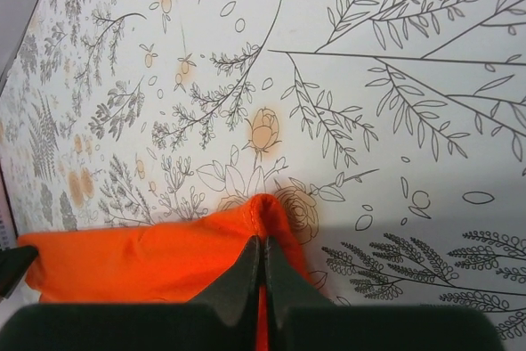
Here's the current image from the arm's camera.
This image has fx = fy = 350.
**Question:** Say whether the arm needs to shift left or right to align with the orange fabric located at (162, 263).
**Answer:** Easy: left.

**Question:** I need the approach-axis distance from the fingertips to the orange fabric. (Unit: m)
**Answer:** Around 0.042 m to go.

